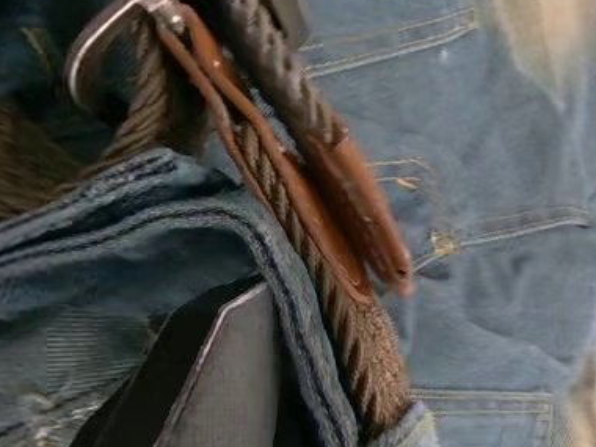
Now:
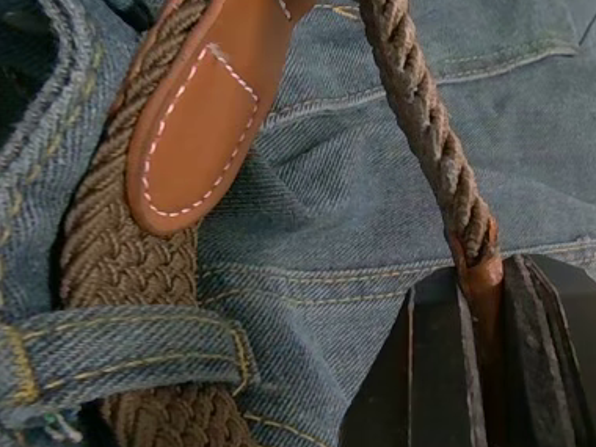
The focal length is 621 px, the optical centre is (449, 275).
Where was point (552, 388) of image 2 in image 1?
on the gripper
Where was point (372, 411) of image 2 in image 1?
on the gripper
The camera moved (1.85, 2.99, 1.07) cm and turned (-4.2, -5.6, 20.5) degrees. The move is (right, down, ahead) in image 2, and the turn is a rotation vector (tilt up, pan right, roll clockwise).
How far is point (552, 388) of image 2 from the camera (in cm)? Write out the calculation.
Match in image 1: it moves with the camera, so can't triangulate
Estimated depth: about 6.7 cm
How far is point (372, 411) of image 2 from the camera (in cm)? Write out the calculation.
Match in image 1: it moves with the camera, so can't triangulate
Estimated depth: about 6.5 cm
